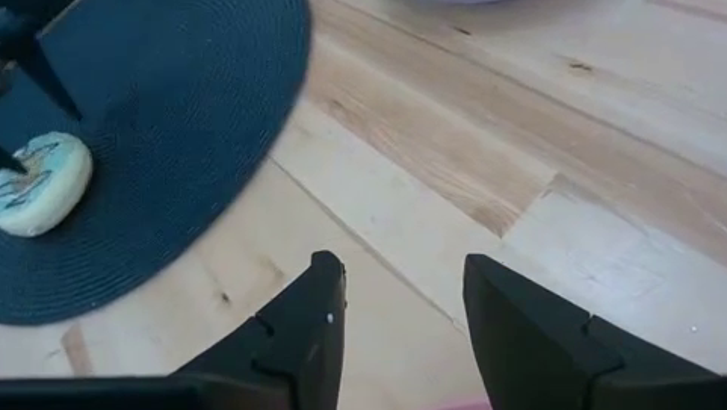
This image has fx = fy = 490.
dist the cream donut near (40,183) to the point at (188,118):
11 centimeters
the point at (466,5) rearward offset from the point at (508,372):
22 centimeters
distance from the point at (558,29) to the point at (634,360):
25 centimeters
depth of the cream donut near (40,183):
35 centimeters
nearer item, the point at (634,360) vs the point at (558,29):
The point at (634,360)
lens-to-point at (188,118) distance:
36 centimeters
